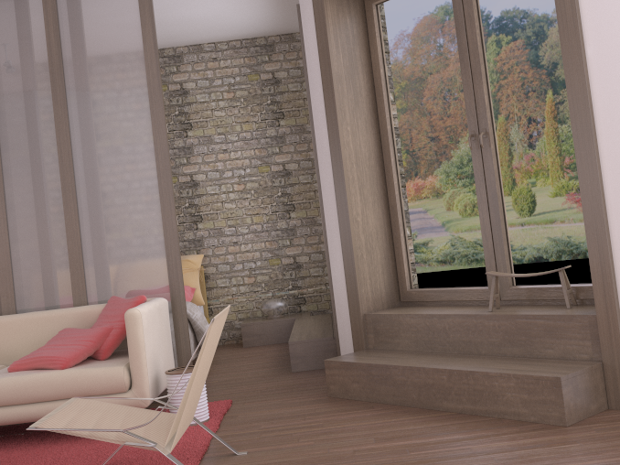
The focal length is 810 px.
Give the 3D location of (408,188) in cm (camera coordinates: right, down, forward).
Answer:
(69, -31, 567)

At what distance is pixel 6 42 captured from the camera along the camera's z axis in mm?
5945

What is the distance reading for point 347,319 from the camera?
575 centimetres

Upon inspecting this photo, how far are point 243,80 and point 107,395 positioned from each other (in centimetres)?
467

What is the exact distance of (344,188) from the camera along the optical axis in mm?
5600

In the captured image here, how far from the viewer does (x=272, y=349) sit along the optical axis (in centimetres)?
792

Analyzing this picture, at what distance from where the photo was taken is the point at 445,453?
148 inches

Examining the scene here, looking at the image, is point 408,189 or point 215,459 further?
point 408,189

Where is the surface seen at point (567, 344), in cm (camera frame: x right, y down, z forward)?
(138, 60, 438)

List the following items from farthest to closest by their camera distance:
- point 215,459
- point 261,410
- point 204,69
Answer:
point 204,69
point 261,410
point 215,459

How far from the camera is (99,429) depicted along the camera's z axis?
354 centimetres

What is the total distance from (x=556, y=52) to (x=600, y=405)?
6.54 ft

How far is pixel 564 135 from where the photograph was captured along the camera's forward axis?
468 centimetres

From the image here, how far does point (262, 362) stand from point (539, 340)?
10.5ft

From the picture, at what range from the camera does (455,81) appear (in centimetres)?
526

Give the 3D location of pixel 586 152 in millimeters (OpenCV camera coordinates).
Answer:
(1423, -412, 4141)

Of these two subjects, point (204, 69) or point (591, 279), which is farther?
point (204, 69)

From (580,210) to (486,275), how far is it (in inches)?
31.5

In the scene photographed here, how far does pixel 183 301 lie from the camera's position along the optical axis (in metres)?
5.87

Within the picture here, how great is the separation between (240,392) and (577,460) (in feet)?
9.68

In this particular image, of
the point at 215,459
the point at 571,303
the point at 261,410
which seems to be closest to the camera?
the point at 215,459

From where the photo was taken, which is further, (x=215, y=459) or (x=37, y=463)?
(x=37, y=463)

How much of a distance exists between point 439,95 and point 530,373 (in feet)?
6.75
